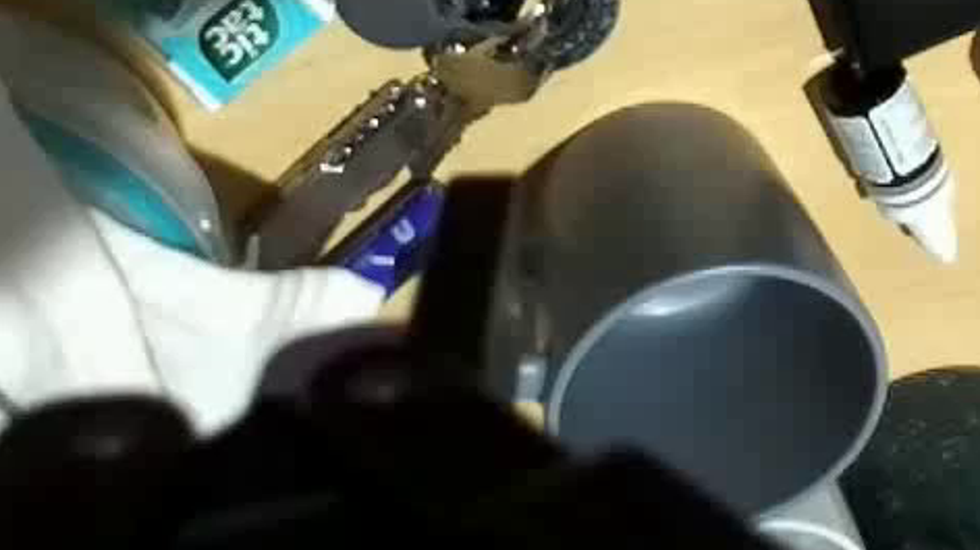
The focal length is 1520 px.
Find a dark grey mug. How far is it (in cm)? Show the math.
Pixel: (686, 341)
Endpoints: (553, 154), (784, 501)
Size in the image = sqrt((784 - 553)^2 + (501 - 154)^2) = 417 px
Actual size ≈ 11.4 cm
Depth = focal length * actual size / size in the image = 1520 * 11.4 / 417 = 41.6 cm
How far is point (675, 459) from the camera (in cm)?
42.1
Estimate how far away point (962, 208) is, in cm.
48.2
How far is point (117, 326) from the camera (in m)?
0.335
